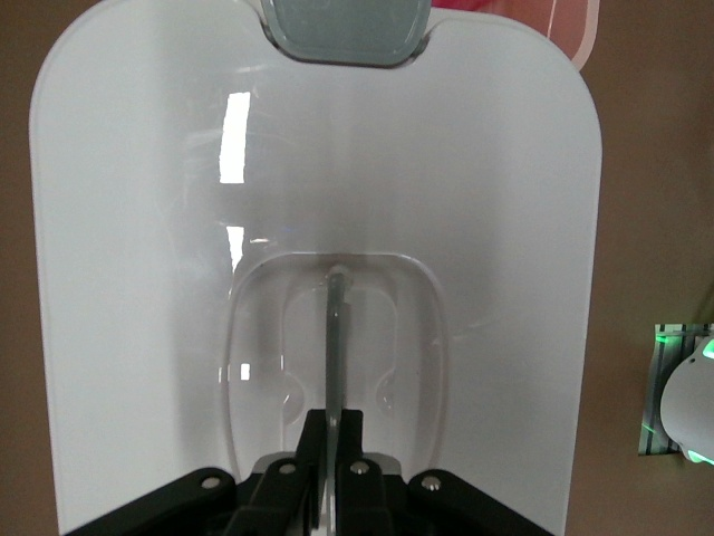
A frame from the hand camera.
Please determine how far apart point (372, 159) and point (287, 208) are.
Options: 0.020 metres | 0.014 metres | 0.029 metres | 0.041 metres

0.041 metres

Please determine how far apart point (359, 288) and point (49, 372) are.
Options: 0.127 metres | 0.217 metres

0.127 metres

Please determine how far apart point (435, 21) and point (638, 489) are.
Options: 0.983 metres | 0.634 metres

0.634 metres

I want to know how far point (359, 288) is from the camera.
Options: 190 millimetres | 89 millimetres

190 millimetres

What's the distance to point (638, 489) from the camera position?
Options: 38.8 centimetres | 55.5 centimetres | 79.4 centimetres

55.5 centimetres

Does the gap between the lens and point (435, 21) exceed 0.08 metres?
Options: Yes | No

Yes

